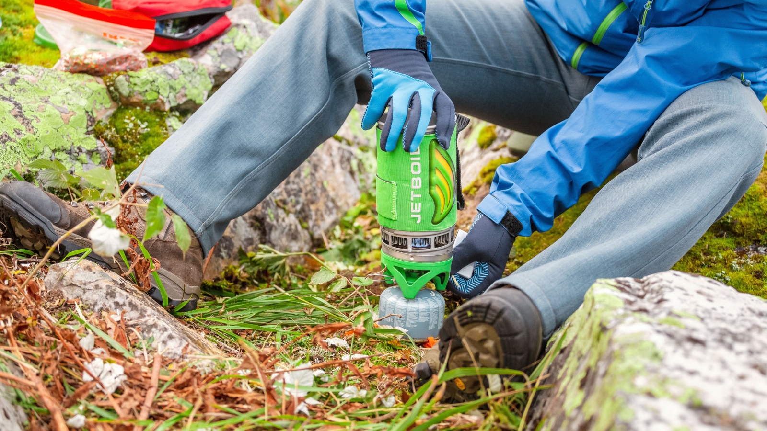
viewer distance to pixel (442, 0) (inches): 45
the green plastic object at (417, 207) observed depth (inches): 36
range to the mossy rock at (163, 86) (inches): 52
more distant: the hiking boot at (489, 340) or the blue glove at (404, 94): blue glove
